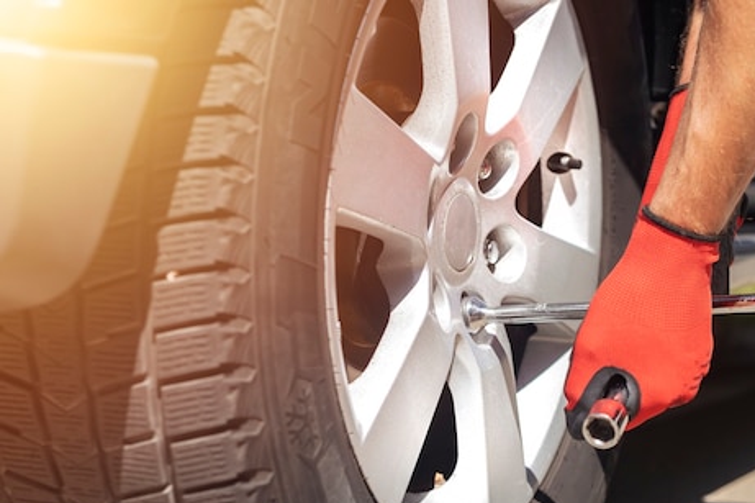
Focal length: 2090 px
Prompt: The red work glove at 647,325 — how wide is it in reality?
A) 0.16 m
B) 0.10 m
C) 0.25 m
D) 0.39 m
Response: B)

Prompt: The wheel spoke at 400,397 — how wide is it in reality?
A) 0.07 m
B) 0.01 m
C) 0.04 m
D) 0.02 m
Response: A)

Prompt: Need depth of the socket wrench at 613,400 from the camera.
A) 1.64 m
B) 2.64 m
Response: A)

